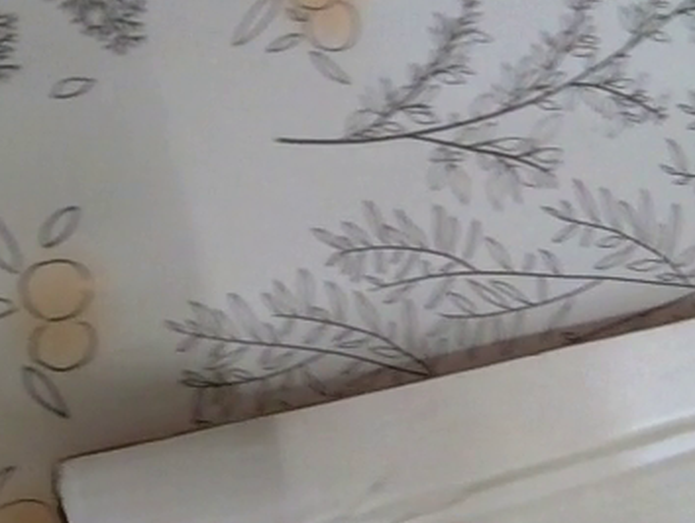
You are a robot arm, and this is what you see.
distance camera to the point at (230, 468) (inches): 4.6
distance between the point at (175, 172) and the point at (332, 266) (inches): 1.2
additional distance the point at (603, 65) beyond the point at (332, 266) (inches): 0.8
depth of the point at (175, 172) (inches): 4.4
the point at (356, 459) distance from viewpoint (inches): 5.0
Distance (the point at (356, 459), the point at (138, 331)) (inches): 1.7
